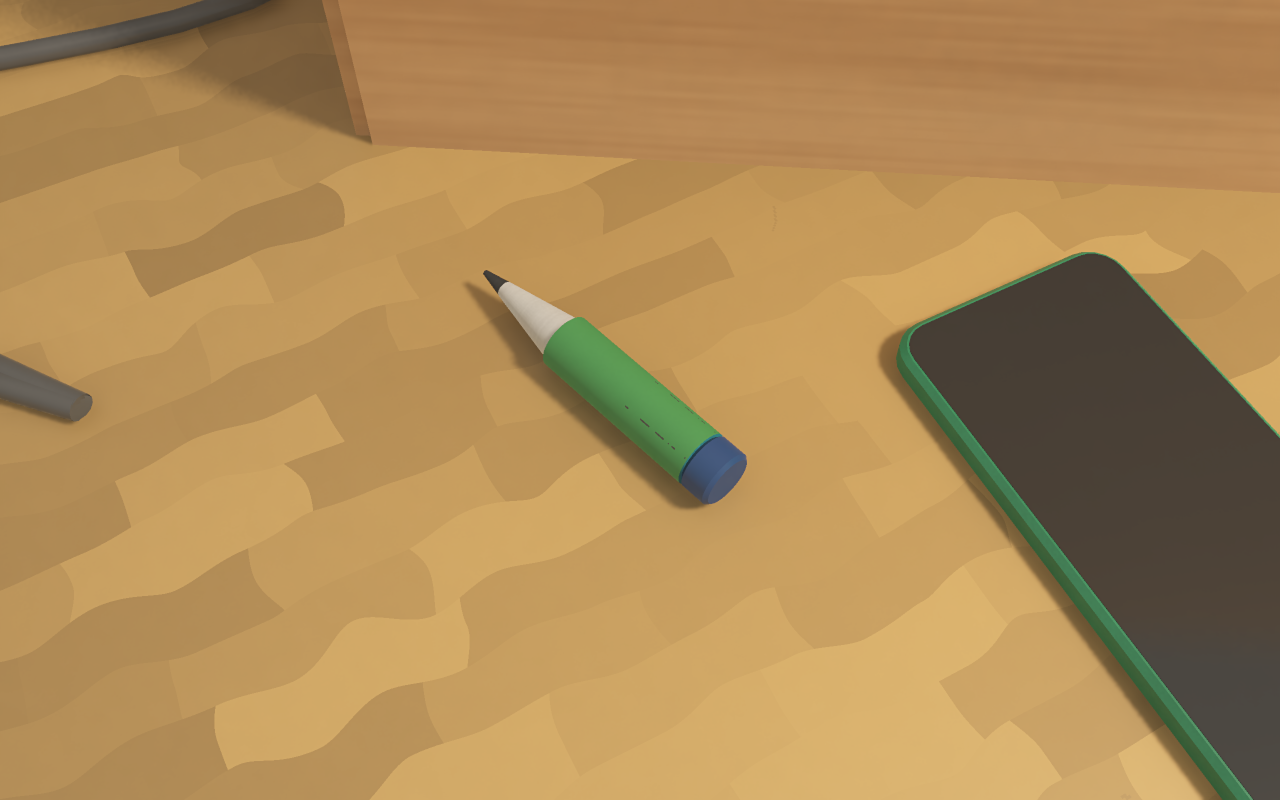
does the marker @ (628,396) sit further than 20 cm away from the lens yes
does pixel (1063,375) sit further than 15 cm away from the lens yes
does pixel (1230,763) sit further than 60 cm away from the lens no
